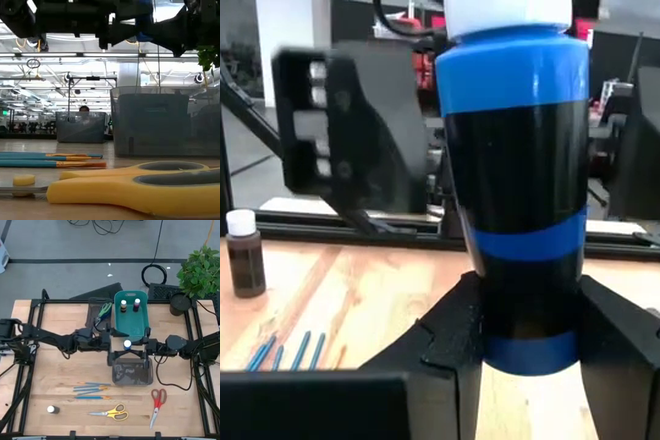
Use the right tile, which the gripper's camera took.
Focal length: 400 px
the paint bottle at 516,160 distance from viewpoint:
3 inches.
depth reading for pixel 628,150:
5 inches.
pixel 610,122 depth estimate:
6 inches.
